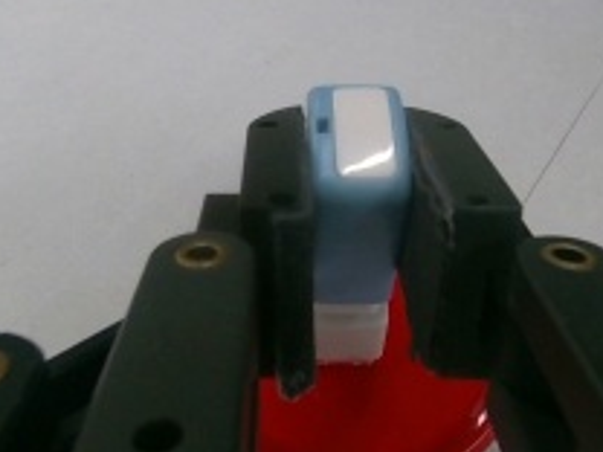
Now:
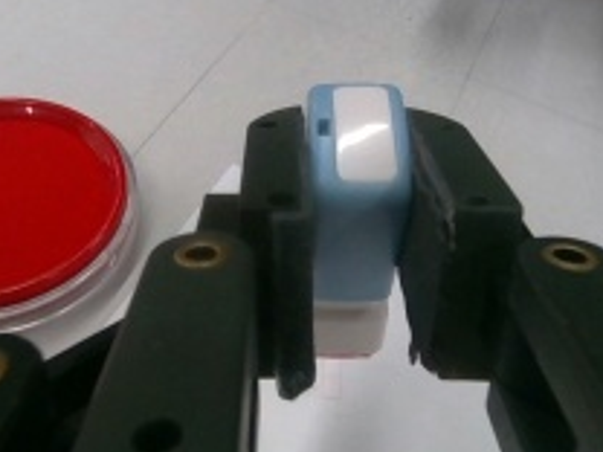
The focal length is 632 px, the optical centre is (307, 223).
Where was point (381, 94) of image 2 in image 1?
moved
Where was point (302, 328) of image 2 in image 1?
on the gripper
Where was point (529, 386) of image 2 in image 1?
on the gripper
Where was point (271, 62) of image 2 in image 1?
out of view
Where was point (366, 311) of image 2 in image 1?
moved
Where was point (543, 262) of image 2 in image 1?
on the gripper
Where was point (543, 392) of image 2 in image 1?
on the gripper
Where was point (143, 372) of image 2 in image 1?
on the gripper
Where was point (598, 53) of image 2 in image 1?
out of view
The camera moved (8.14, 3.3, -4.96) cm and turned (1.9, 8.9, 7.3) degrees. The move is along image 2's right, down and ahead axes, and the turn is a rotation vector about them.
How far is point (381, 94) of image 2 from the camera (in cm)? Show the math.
Same point in image 1: it moved, so can't triangulate
Estimated depth ≈ 10.5 cm
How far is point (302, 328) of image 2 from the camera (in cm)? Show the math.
Same point in image 1: it moves with the camera, so can't triangulate
Estimated depth ≈ 8.6 cm
